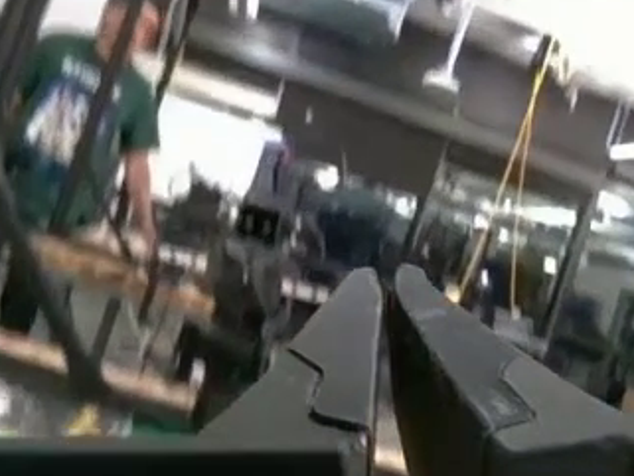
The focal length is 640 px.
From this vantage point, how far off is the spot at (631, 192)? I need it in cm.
478.0

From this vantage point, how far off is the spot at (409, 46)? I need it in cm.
439.0

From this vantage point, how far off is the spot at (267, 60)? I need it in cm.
426.6

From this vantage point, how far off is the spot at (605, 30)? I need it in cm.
378.6

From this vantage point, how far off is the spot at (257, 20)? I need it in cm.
423.6

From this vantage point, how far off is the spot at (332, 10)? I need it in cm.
409.4

